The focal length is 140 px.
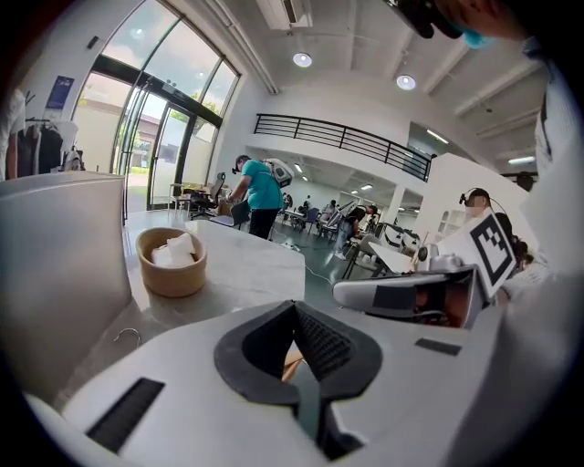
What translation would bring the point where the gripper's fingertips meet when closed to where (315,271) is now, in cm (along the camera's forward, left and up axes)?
(203.3, -39.2, -55.2)

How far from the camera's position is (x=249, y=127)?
410.1 centimetres

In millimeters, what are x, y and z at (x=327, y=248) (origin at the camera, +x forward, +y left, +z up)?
(3415, -935, -380)

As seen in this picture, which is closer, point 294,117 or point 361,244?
point 361,244

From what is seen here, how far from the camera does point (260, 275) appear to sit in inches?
16.70

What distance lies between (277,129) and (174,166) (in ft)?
11.528

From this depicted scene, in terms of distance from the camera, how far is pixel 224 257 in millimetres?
459

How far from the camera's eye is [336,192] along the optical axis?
704.8 cm

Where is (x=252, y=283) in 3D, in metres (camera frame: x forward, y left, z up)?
(0.378, 0.109, -0.144)

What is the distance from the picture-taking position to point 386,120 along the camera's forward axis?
127.78 inches

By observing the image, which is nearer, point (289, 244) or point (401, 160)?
point (289, 244)

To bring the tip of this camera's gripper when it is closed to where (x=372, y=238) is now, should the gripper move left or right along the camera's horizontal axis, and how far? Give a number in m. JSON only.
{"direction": "right", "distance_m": 1.218}

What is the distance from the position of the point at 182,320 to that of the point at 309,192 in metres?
7.249

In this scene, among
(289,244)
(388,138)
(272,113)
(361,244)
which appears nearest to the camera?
(361,244)

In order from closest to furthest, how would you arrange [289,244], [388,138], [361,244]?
[361,244]
[289,244]
[388,138]

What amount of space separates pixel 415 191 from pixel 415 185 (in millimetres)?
208

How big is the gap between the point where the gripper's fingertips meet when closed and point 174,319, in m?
0.266

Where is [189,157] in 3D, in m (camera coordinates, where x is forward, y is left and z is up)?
(2.871, 2.644, 2.006)

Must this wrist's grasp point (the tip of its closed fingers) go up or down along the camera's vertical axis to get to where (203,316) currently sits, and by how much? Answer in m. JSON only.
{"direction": "down", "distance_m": 0.114}

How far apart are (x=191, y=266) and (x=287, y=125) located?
5.411 m

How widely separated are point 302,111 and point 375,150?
9.132ft

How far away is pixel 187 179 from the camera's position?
121.10 inches

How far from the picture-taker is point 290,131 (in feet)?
13.381

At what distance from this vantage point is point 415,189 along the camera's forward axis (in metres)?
3.438

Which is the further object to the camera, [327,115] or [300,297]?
[327,115]

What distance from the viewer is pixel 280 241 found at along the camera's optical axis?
3.021 metres

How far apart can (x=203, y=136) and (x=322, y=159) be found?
360.3cm
